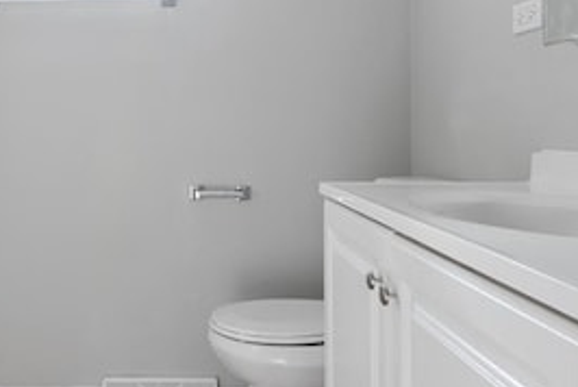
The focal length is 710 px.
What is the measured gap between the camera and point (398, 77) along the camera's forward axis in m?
2.53

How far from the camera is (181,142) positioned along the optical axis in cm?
245

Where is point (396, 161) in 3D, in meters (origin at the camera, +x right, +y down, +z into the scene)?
(0.36, -0.12, 2.56)

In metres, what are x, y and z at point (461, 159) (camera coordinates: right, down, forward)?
(0.48, -0.11, 2.12)

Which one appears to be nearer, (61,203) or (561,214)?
(561,214)

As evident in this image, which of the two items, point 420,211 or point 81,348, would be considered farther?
point 81,348

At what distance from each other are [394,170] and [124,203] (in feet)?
3.11

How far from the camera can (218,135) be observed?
246 centimetres

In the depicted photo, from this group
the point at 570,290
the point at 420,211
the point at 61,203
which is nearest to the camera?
the point at 570,290

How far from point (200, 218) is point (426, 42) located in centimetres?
96

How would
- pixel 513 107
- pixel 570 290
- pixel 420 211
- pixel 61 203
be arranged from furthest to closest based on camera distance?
pixel 61 203, pixel 513 107, pixel 420 211, pixel 570 290

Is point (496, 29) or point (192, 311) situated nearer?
point (496, 29)

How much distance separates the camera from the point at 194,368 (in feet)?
8.34

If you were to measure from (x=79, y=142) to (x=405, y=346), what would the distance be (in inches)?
64.8

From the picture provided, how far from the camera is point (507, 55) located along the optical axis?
1827 mm

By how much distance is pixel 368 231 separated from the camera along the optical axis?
1241 mm

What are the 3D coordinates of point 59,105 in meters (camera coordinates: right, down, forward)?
(-0.80, -0.30, 2.37)

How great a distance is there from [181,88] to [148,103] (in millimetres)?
126

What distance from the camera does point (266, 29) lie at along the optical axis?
8.01 feet

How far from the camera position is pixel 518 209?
1304 millimetres

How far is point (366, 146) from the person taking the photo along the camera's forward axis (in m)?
2.54

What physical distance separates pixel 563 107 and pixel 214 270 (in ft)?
4.35

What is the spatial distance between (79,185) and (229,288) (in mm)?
632
